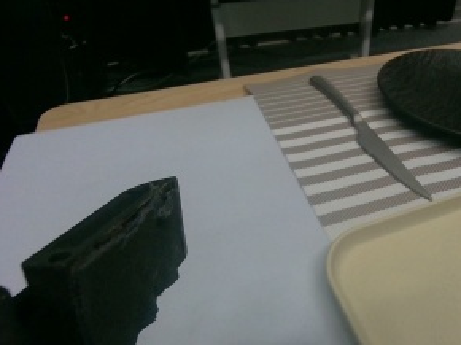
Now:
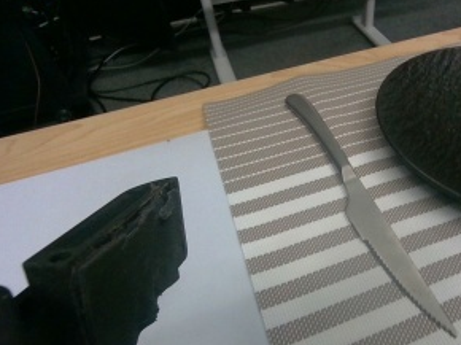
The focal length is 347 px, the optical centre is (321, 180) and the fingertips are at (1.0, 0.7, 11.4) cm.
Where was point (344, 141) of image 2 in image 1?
[354, 104]
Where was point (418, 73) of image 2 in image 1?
[408, 64]
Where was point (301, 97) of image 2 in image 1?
[321, 78]
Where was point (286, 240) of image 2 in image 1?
[317, 154]
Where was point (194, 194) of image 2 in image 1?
[245, 129]
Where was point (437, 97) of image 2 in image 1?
[421, 79]
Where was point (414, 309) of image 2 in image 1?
[404, 188]
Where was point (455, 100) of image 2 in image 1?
[434, 82]
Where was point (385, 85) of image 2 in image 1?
[384, 68]
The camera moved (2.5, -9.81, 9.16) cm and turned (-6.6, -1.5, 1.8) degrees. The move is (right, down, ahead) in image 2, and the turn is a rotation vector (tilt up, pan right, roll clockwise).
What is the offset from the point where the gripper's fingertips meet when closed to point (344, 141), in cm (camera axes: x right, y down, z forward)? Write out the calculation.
Same point in image 1: (354, 104)
Lens distortion: small
Corrected for the turn = (354, 104) rotated by (6.6, 1.5, -1.8) degrees = (361, 59)
Parallax in y = 59 - 141 = -82 px
Pixels from centre = 59 - 180 = -121 px
Depth = (focal length * move down - pixels from centre * move ahead) / parallax = (347 * (-9.81) - (-121) * 9.16) / (-82) = (-3404.07 - (-1108.36)) / (-82) = -2295.71 / (-82) = 28.0 cm
Right of the camera = (x - centre x) * depth / focal length = (344 - 321) * 28.0 / 347 = 1.9 cm
Down from the camera = (y - centre y) * depth / focal length = (141 - 180) * 28.0 / 347 = -3.1 cm
Offset = (right, down, depth) - fingertips = (1.9, -3.1, 28.0) - (1.0, 0.7, 11.4) = (0.9, -3.8, 16.6) cm
Between the fingers? no
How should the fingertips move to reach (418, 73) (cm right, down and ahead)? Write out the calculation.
Same point in image 1: (408, 64)
Lens distortion: small
Corrected for the turn = (408, 64) rotated by (6.6, 1.5, -1.8) degrees = (418, 14)
Parallax in y = 14 - 73 = -59 px
Pixels from centre = 14 - 180 = -166 px
Depth = (focal length * move down - pixels from centre * move ahead) / parallax = (347 * (-9.81) - (-166) * 9.16) / (-59) = (-3404.07 - (-1520.56)) / (-59) = -1883.51 / (-59) = 31.9 cm
Right of the camera = (x - centre x) * depth / focal length = (418 - 321) * 31.9 / 347 = 8.9 cm
Down from the camera = (y - centre y) * depth / focal length = (73 - 180) * 31.9 / 347 = -9.8 cm
Offset = (right, down, depth) - fingertips = (8.9, -9.8, 31.9) - (1.0, 0.7, 11.4) = (7.9, -10.5, 20.5) cm
Between the fingers? no
